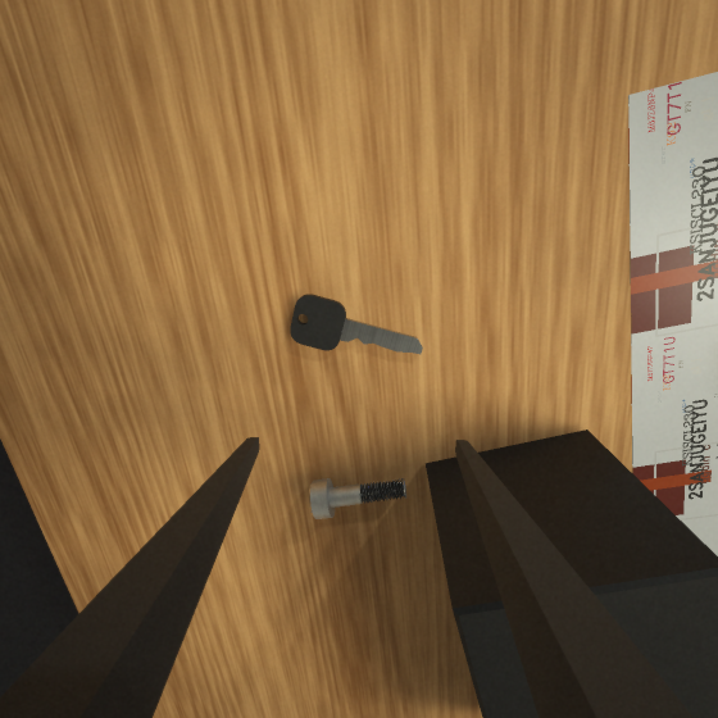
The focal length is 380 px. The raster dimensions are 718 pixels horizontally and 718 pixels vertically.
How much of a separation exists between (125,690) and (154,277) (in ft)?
0.403

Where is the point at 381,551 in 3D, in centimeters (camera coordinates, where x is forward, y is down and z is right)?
(17.4, 8.7, 1.0)

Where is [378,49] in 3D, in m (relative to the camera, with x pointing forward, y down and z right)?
(0.114, -0.092, 0.006)

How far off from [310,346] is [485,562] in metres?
0.088

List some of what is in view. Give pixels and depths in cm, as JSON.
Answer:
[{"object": "bolt", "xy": [350, 495], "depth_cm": 15.2}, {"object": "key", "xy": [339, 327], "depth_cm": 13.8}, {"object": "block", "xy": [603, 548], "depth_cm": 10.0}]

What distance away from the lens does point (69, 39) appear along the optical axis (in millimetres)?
117

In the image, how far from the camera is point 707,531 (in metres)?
0.160

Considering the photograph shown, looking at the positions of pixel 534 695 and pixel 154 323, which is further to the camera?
pixel 154 323

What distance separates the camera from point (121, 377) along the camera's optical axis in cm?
15.3

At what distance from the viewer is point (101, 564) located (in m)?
0.186

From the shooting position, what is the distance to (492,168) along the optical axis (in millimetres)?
122

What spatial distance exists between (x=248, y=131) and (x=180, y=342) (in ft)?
0.256

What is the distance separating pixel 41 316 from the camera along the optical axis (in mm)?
147

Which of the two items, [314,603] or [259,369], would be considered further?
[314,603]

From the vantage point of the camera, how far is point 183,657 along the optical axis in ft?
0.668

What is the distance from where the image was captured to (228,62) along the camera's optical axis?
0.384 feet

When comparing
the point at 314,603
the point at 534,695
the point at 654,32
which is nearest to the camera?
the point at 534,695

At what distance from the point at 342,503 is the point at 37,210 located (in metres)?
0.153
